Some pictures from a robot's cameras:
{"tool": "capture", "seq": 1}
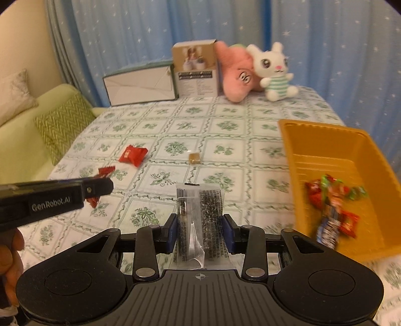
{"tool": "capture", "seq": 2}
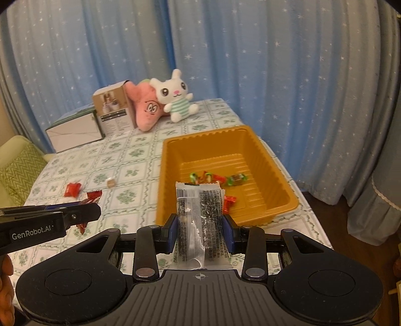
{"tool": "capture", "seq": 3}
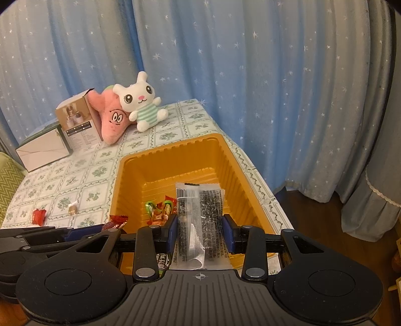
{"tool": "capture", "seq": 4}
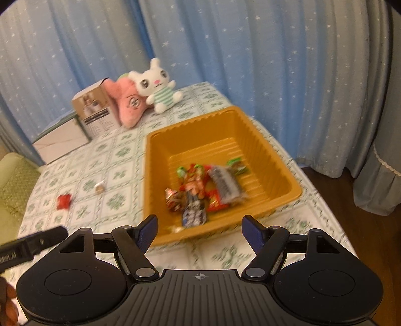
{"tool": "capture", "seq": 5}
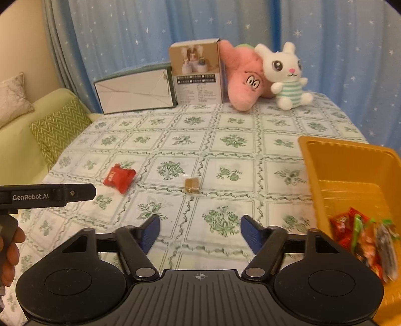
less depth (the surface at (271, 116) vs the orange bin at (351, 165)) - The orange bin at (351, 165).
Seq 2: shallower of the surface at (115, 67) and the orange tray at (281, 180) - The orange tray at (281, 180).
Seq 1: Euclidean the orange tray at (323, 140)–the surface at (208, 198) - 30 centimeters.
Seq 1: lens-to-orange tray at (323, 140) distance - 31 centimeters.
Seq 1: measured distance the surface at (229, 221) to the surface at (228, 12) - 82 centimeters.
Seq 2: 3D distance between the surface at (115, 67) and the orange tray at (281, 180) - 93 centimeters.
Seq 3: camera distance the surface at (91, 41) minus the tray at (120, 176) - 26 centimeters.
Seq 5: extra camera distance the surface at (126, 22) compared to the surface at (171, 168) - 34 centimeters.
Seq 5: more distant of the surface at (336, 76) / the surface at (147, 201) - The surface at (336, 76).
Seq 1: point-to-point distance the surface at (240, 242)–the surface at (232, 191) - 21 centimeters.
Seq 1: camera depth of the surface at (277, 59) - 44 centimeters.
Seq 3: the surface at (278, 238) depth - 8 centimeters.
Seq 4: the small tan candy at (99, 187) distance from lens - 41 centimeters.
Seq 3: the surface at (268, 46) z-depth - 59 centimeters.
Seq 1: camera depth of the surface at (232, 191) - 30 centimeters.
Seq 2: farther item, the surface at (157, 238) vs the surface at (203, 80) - The surface at (203, 80).
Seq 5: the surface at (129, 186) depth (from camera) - 31 centimeters.
